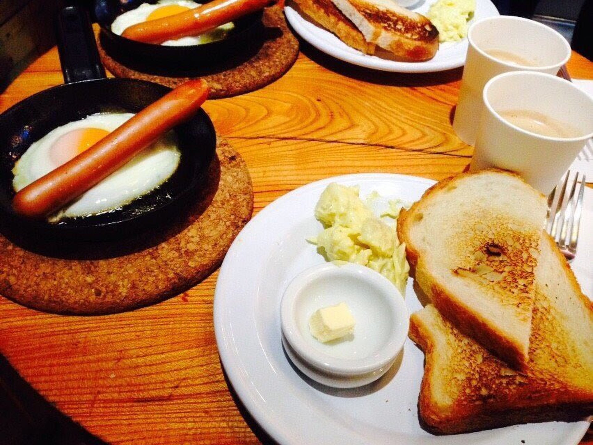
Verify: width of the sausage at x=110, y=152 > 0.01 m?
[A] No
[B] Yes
[B] Yes
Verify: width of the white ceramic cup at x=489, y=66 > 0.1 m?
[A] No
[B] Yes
[A] No
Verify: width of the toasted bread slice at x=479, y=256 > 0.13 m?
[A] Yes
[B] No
[B] No
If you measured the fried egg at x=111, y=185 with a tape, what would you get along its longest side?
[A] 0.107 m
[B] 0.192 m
[A] 0.107 m
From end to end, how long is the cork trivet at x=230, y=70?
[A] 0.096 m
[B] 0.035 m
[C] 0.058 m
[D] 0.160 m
[D] 0.160 m
